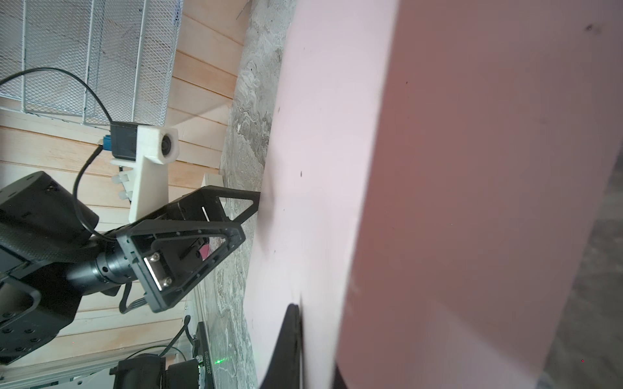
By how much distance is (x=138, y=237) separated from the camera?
0.527ft

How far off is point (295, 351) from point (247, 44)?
1.782 ft

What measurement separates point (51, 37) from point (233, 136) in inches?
12.79

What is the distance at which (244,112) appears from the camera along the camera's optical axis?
1.407 feet

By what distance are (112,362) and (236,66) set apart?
33.68 inches

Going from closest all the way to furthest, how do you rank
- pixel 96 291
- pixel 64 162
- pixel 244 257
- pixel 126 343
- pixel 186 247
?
pixel 186 247 < pixel 96 291 < pixel 244 257 < pixel 64 162 < pixel 126 343

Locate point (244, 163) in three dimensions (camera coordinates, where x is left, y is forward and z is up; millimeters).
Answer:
(94, 392, 46)

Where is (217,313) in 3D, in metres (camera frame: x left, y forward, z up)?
(0.151, 0.418, -0.221)

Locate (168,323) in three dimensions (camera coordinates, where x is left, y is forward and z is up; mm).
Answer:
(417, 707, -403)

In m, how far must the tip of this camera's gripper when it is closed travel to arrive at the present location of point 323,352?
0.03

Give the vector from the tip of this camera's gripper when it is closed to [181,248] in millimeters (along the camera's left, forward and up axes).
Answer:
(98, 93, 4)

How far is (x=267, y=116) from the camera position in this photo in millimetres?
332

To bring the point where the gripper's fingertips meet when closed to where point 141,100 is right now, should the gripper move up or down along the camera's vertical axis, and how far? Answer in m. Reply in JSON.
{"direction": "up", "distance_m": 0.216}

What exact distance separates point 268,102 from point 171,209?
0.20 meters

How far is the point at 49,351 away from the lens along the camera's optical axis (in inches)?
22.20

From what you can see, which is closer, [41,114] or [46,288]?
[46,288]

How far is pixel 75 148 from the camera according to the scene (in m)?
0.47

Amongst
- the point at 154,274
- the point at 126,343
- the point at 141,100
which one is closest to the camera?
the point at 154,274

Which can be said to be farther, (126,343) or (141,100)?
(126,343)

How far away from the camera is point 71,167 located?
1.575 feet

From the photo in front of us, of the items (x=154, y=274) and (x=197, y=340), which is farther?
(x=197, y=340)

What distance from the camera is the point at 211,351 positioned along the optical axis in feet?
1.39

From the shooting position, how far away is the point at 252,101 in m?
0.39

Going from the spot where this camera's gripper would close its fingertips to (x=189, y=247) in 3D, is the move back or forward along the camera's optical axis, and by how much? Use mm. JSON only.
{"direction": "forward", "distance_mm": 103}

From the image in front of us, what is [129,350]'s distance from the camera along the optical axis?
65.7 centimetres

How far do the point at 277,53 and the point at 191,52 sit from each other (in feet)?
1.03

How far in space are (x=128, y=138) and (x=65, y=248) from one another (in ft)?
0.36
